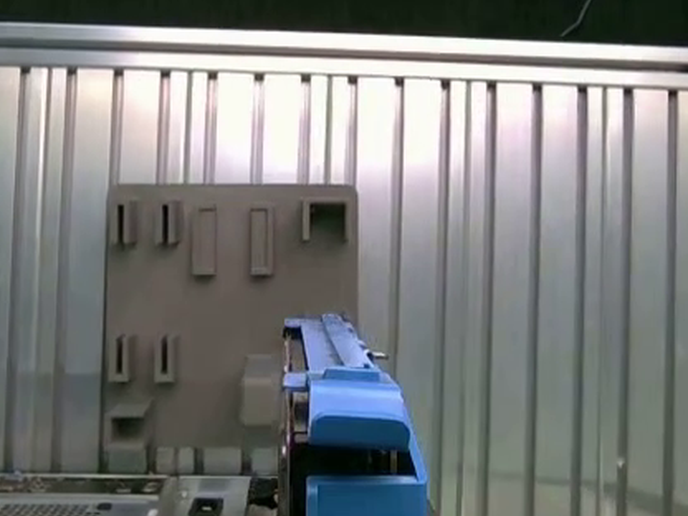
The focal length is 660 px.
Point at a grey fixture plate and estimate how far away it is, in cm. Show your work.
Pixel: (234, 305)
Edges: (227, 471), (232, 183)
Apparent span = √((232 − 227)² + (471 − 183)²) = 288 px
Physical span ≈ 23.9 cm
Depth = focal length × physical span ÷ apparent span = 660 × 23.9 ÷ 288 = 54.8 cm
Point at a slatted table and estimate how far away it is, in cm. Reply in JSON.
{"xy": [563, 290], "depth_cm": 55.3}
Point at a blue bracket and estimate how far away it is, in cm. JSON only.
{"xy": [356, 488], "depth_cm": 10.8}
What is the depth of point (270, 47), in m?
0.553
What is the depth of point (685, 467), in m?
0.551
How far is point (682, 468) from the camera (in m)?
0.551
